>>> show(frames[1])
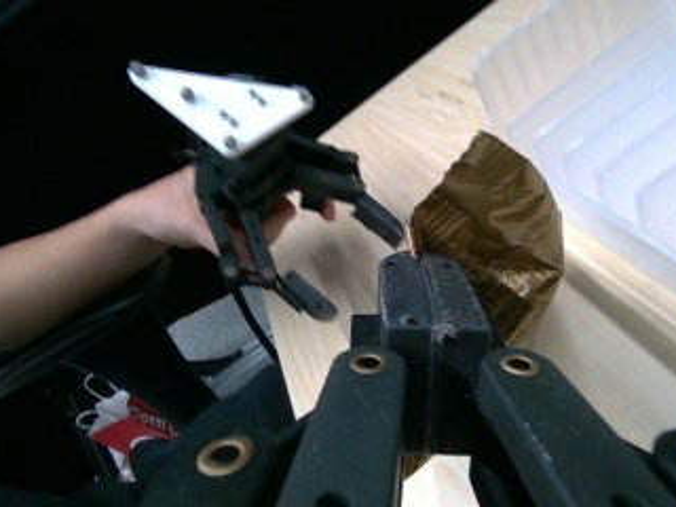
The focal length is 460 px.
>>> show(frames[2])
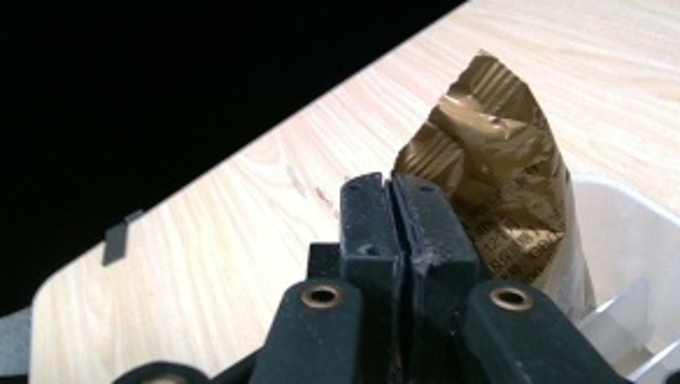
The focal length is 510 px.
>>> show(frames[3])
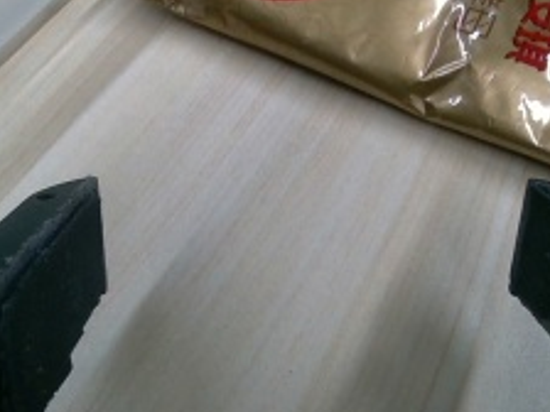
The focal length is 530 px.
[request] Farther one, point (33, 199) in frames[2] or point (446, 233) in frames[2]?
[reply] point (33, 199) in frames[2]
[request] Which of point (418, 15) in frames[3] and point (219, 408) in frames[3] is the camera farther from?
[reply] point (418, 15) in frames[3]
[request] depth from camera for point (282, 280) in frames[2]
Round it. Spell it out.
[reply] thirty-five centimetres
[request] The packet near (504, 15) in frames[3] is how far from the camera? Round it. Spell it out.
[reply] thirteen centimetres
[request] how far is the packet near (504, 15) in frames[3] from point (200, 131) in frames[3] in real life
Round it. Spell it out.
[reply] eight centimetres
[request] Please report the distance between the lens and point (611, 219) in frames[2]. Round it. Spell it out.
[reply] twenty-one centimetres
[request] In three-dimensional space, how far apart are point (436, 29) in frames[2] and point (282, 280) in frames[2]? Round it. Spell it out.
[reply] thirty centimetres
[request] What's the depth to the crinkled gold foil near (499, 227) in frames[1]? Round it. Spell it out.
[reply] twelve centimetres
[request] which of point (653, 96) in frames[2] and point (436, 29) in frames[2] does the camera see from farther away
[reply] point (436, 29) in frames[2]
